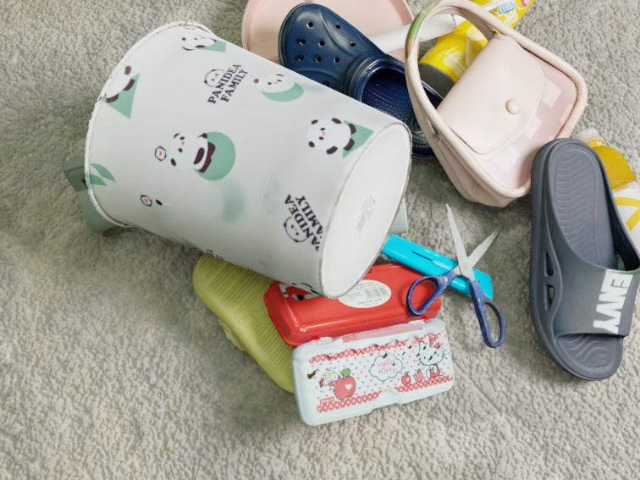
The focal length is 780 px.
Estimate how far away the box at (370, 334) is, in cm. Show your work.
Edges: (290, 366), (446, 328)
Actual size ≈ 16.9 cm
Size in the image = √((446 − 290)² + (366 − 328)²) = 161 px
Depth = focal length × actual size / size in the image = 780 × 16.9 / 161 = 81.9 cm
